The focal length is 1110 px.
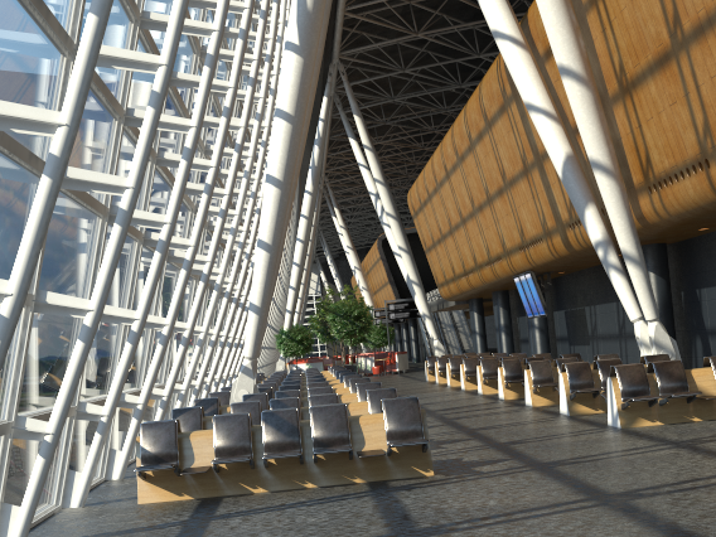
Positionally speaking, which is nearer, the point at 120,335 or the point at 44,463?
the point at 44,463

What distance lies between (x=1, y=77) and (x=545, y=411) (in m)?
13.9

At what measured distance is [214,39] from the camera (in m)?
12.6

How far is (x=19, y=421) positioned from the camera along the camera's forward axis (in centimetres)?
957

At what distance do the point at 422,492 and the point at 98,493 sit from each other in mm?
4567

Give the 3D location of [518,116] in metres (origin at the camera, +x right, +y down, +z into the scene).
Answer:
(3.71, -3.50, 26.05)

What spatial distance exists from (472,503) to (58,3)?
559 centimetres

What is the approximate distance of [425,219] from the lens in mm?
45844

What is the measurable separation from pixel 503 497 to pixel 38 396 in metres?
4.55

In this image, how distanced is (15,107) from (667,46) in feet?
38.9

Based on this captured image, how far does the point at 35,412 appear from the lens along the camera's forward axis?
1061 cm

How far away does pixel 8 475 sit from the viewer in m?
9.93

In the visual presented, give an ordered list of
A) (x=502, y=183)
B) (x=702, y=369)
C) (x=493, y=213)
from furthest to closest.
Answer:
1. (x=493, y=213)
2. (x=502, y=183)
3. (x=702, y=369)

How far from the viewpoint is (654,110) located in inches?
704

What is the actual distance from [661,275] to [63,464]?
15.0 metres

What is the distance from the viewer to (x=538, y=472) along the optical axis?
11.6 metres

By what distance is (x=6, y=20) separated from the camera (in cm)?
800

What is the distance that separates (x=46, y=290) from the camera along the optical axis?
10.3m

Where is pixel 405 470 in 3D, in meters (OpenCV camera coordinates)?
(0.52, 2.23, 12.15)

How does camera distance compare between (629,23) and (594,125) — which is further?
(594,125)

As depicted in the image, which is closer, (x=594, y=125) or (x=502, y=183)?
(x=594, y=125)

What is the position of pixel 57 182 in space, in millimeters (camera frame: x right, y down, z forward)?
(-1906, -546, 7018)

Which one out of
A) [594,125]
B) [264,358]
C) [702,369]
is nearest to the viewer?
[702,369]
